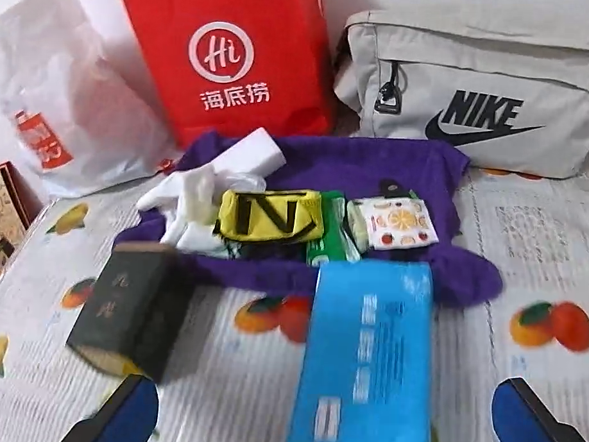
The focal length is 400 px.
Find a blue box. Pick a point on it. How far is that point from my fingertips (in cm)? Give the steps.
Where the fingertips would meet: pixel (329, 374), depth ≈ 12.9 cm
Blue box: pixel (363, 362), depth ≈ 24.9 cm
Forward = object depth - fingertip depth = 24.9 - 12.9 = 12.0 cm
Right of the fingertips ≈ 2.3 cm
Down from the fingertips ≈ 2.6 cm
Total distance = √(forward² + right² + down²) = √(12.0² + 2.3² + 2.6²) = 12.5 cm
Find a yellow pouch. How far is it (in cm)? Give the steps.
Pixel: (270, 215)
Edges: (217, 217), (322, 216)
Span in the image = √((322 - 217)² + (217 - 216)²) = 105 px
Real span ≈ 10.5 cm
Depth = focal length · real span / span in the image = 400 · 10.5 / 105 = 40.0 cm
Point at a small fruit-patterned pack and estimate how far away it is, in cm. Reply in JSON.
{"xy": [398, 221], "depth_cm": 36.3}
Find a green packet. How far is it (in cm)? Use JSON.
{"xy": [331, 247], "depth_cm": 38.4}
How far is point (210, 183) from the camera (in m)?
0.416
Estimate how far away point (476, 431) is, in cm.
26.0
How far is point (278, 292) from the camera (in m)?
0.367
